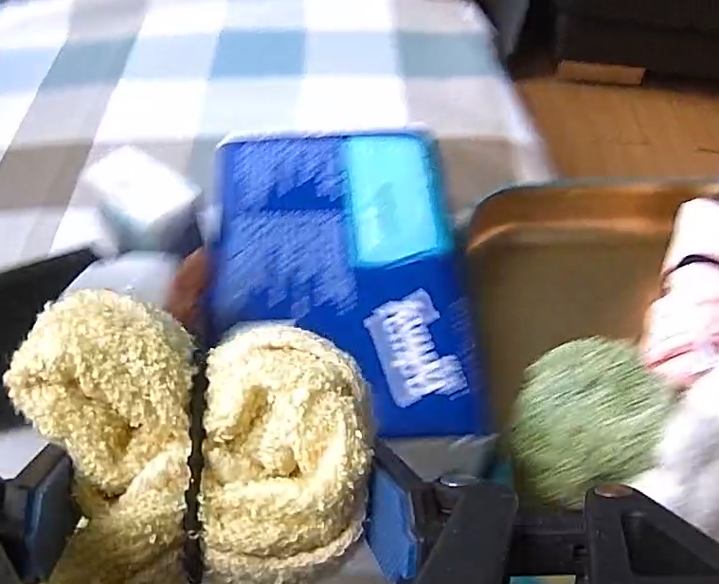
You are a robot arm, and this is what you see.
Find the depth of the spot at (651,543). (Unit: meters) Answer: 0.084 meters
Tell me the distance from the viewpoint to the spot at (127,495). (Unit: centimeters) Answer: 11.2 centimeters
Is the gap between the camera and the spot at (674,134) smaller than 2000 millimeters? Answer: Yep
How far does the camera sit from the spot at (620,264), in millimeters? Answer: 333 millimeters
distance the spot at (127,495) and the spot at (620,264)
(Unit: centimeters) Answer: 28.2 centimeters
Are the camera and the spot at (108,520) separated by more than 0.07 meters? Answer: Yep
